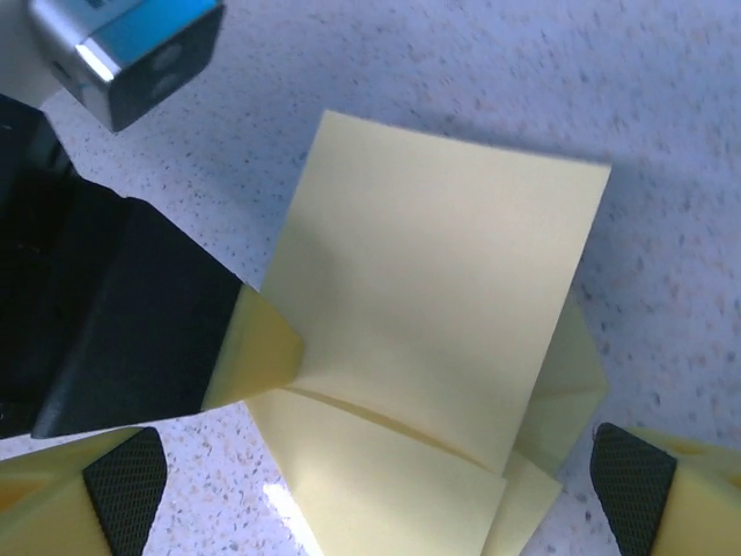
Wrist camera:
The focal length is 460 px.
**Question:** Give the lateral move that would center the gripper on the folded layers at (440, 301).
**Answer:** 2 cm right

**Question:** How far must the end effector move forward until its tips are level with the folded layers at (440, 301)?
**Answer:** 6 cm

